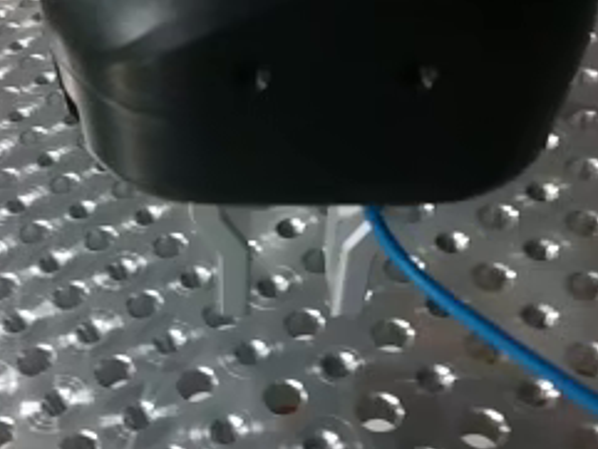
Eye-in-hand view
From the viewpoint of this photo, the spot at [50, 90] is 25 cm away.
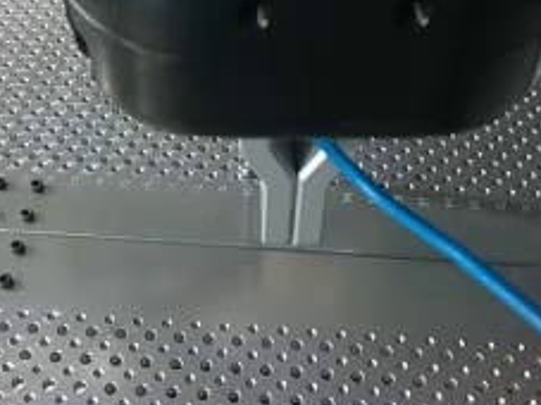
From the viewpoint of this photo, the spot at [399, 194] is 58 cm away.
